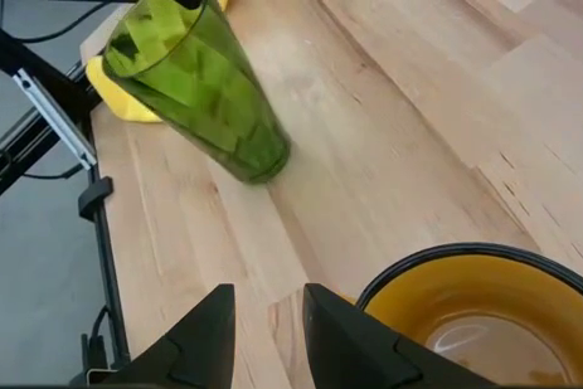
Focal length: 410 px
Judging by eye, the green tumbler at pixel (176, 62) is 0.269 m from the camera.
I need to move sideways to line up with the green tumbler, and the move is 0.050 m left.
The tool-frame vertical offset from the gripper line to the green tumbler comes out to 0.064 m up.
